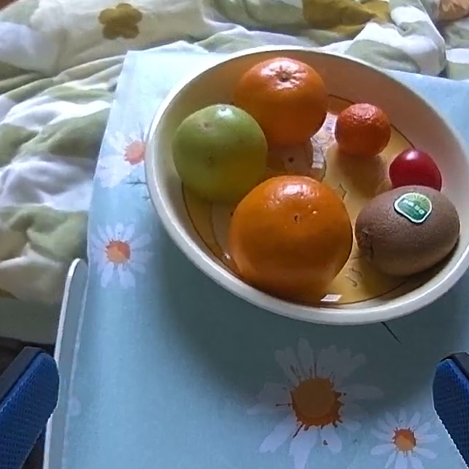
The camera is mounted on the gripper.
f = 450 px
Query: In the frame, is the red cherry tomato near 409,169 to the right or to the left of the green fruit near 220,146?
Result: right
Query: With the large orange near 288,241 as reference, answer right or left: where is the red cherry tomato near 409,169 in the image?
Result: right
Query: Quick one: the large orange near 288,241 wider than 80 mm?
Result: no
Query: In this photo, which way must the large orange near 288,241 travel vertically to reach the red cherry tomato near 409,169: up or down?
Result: up
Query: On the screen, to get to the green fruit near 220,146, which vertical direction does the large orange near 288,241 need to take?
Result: up
